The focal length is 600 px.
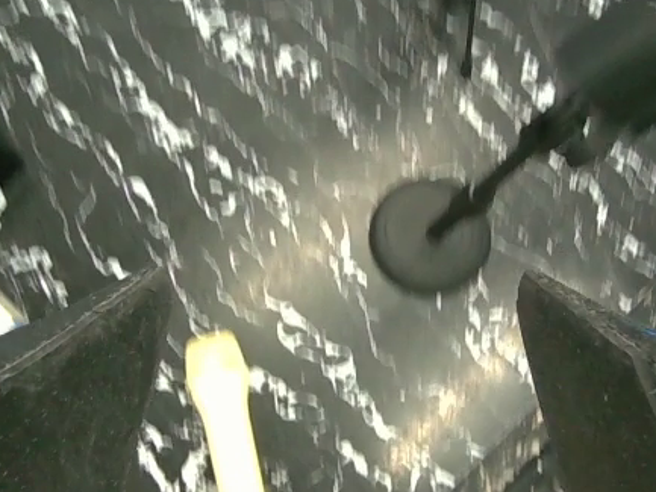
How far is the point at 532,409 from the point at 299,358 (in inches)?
8.20

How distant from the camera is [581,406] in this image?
109mm

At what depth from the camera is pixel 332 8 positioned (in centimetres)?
57.7

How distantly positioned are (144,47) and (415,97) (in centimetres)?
26.2

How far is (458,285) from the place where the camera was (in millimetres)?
533

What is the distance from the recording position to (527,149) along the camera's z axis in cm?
30.9

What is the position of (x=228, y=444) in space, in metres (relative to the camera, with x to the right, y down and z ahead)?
(-0.075, 0.150, 0.461)

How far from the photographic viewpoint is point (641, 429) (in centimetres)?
8.7

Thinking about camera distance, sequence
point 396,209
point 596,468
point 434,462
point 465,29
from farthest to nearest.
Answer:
point 465,29, point 396,209, point 434,462, point 596,468

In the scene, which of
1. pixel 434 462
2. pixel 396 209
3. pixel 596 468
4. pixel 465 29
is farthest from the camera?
pixel 465 29

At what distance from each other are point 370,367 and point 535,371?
386 mm

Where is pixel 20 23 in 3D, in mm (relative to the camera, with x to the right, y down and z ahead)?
(-288, -209, 552)

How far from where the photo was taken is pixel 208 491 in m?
0.488

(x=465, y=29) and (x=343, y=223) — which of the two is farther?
(x=465, y=29)

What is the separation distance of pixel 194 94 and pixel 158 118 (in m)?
0.040

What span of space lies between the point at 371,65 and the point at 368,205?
0.140 meters

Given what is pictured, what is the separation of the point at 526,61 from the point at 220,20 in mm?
306

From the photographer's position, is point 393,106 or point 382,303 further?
point 393,106

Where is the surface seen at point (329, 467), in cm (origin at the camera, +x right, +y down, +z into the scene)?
(0.2, 18.1, 49.8)

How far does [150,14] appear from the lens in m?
0.563

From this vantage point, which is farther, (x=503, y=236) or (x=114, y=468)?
(x=503, y=236)

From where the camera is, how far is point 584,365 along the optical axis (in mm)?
108

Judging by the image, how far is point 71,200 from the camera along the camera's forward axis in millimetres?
524
